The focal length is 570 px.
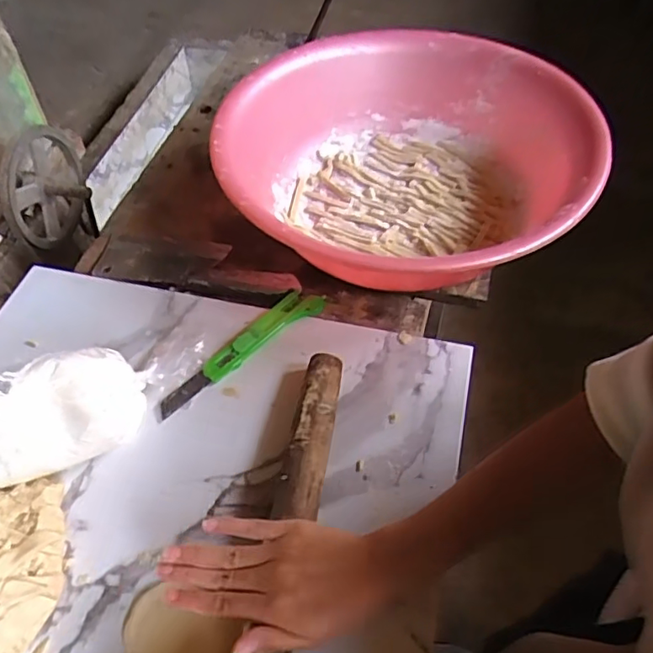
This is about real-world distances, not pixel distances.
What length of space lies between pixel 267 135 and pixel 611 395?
0.490 m

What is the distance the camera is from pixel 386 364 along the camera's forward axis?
21.56 inches

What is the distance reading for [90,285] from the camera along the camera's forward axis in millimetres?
628

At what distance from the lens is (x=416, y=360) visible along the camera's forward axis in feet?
1.809

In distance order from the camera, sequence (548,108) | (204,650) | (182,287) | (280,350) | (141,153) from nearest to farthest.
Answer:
1. (204,650)
2. (280,350)
3. (182,287)
4. (548,108)
5. (141,153)

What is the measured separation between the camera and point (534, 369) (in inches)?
67.76

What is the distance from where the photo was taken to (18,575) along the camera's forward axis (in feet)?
1.364

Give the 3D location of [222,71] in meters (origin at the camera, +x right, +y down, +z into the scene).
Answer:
(-0.162, -0.397, 0.882)

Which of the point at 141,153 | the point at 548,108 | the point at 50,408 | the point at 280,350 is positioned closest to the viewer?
the point at 50,408

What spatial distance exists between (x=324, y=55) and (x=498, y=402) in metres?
1.262

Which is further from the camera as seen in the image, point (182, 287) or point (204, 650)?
point (182, 287)

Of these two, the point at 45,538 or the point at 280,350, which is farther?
the point at 280,350

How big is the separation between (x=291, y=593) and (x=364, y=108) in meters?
0.627

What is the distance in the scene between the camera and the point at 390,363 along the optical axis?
54.8cm

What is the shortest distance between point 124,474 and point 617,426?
1.285 ft

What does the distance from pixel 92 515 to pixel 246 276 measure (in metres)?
0.277

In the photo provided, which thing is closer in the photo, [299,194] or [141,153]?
[299,194]

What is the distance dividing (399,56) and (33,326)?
0.564m

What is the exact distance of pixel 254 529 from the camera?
1.350ft

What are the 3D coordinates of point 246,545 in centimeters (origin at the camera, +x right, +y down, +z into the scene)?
(-5.8, 15.9, 40.9)

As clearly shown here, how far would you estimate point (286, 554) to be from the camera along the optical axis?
389mm

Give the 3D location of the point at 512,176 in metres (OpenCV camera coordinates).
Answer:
(0.235, -0.189, 0.712)

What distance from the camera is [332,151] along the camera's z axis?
0.760 m
